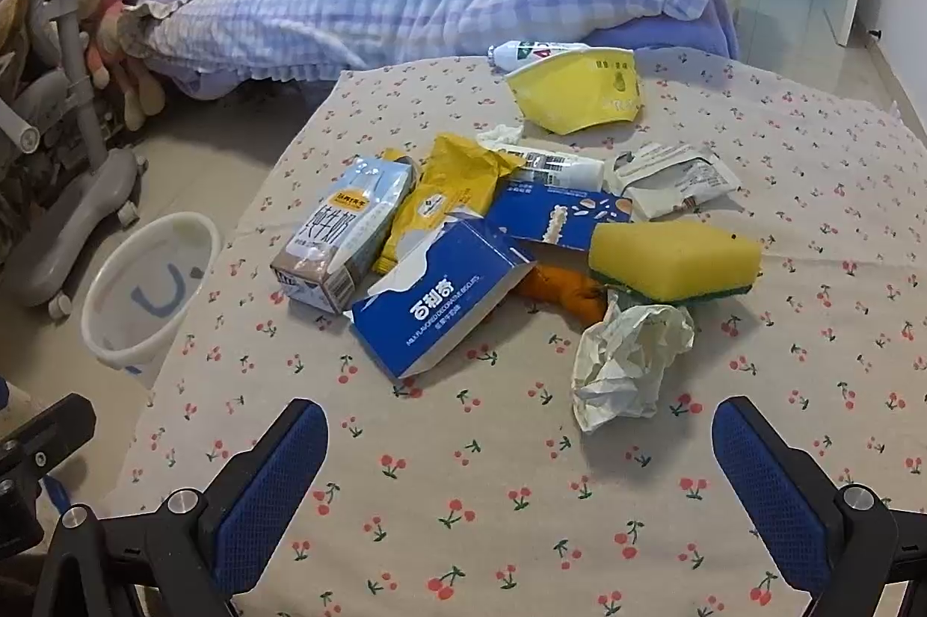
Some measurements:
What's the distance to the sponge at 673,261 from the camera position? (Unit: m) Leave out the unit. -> 0.212
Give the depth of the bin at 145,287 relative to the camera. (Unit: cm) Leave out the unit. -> 40.5
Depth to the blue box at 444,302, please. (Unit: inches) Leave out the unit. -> 9.8
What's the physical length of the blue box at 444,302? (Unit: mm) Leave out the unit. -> 106
